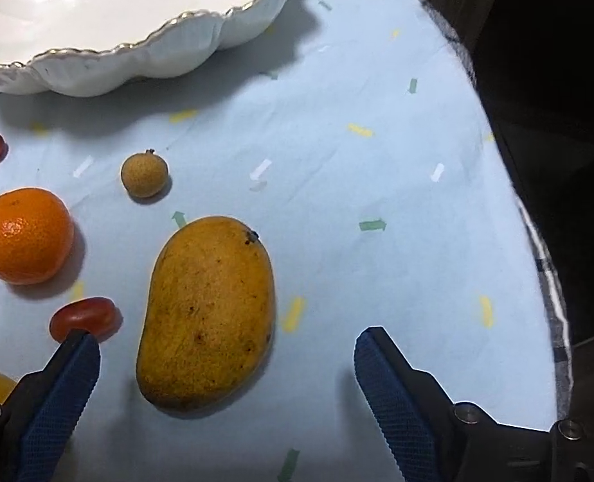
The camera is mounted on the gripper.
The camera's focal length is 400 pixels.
Question: Find the pale blue cloth and give the pixel. Format: JSON
Answer: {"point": [350, 192]}

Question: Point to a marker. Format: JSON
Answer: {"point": null}

Question: Find a yellow mango. Give the pixel, then the depth in inches. Format: JSON
Answer: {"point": [207, 311], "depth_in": 5.2}

Question: What's the camera depth reading for point (264, 280) (inches)? Format: JSON
Answer: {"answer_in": 5.7}

